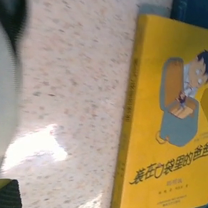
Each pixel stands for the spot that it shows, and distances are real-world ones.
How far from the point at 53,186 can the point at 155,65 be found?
0.138 meters

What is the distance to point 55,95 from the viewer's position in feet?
0.696

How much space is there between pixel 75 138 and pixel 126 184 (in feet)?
0.241

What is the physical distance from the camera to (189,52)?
27.6 cm

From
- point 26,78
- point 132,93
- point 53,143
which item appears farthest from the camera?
point 132,93

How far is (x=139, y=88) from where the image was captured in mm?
249

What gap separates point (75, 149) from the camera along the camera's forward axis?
0.237 meters

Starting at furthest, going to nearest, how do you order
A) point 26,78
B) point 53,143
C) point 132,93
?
point 132,93, point 53,143, point 26,78

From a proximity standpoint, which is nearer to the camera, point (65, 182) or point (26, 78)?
point (26, 78)

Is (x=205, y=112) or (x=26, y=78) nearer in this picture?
(x=26, y=78)

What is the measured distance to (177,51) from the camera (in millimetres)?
265

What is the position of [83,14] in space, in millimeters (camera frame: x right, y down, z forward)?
(-16, -68, 210)

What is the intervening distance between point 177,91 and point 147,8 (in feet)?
0.290

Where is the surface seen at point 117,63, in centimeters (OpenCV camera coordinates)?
(1.2, -3.6, 24.3)

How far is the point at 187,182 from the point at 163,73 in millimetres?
143

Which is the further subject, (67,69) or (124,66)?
(124,66)

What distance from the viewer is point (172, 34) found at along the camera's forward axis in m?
0.256

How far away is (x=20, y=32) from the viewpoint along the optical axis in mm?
183

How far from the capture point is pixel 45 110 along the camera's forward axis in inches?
8.29

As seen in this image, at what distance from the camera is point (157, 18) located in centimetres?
24.2

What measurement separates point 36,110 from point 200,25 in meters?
0.191

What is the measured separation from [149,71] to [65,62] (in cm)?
8.1

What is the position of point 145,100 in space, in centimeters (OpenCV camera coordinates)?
(3.8, -0.4, 25.6)
